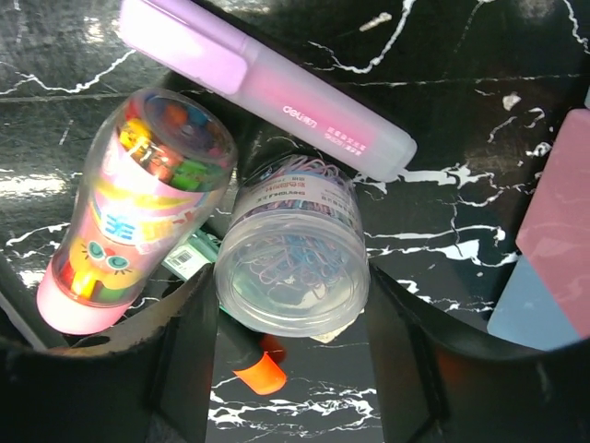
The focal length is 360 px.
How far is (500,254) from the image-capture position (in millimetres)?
195

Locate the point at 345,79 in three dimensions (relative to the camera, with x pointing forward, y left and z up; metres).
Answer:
(0.142, -0.018, 0.057)

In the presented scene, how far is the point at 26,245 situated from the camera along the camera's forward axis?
0.20 metres

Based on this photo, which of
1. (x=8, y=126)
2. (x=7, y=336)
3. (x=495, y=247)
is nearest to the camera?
(x=8, y=126)

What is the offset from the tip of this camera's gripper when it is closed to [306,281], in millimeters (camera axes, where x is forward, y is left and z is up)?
(-17, -5, -1)

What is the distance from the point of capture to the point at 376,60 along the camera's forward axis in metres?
0.14

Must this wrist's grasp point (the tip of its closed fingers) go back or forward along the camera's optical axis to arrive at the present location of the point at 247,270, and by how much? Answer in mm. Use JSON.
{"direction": "back", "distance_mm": 20}

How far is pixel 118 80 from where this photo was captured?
143 millimetres

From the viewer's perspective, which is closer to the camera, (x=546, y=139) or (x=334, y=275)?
(x=334, y=275)

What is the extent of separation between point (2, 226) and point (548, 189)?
0.883ft

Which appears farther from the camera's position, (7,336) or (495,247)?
(7,336)

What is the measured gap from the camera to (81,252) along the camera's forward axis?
0.14 meters

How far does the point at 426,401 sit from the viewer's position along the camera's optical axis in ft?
0.24

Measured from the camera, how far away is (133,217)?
0.419 feet

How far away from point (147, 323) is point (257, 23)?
0.11 m

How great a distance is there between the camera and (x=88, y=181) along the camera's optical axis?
129 millimetres

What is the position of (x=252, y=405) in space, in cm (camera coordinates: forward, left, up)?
(29.7, 3.8, -14.9)

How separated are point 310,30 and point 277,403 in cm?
27.3

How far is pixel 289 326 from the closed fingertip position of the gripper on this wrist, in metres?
0.02

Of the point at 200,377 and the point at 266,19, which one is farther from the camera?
the point at 266,19

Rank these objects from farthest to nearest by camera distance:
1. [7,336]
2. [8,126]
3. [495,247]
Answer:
[7,336]
[495,247]
[8,126]

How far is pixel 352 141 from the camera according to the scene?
0.466ft

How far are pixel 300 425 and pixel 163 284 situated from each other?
195mm

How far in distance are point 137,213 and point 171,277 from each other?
0.09 metres

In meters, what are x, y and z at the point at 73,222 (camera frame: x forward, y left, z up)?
(0.146, 0.092, 0.001)

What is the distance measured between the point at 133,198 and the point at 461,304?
193 millimetres

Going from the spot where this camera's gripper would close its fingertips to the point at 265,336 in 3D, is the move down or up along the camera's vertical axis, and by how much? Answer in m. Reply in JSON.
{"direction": "down", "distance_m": 0.054}
